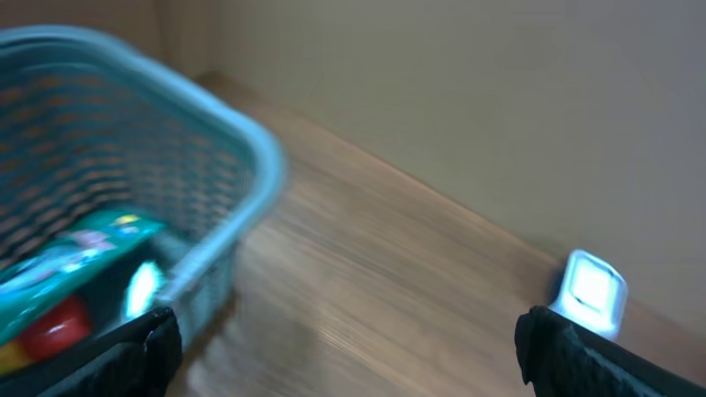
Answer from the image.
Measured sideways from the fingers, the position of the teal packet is 318 millimeters left.
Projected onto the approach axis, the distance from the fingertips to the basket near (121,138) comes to 335 millimeters.
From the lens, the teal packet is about 356 millimeters away.
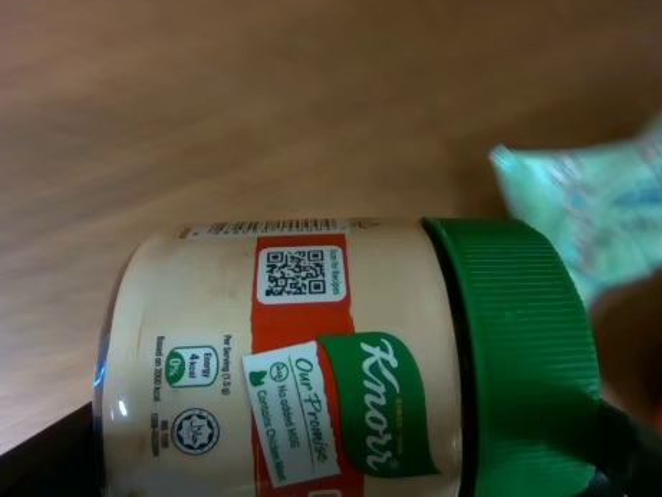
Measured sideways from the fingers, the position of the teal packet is 144 millimeters right.
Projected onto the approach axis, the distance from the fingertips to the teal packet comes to 161 millimeters.
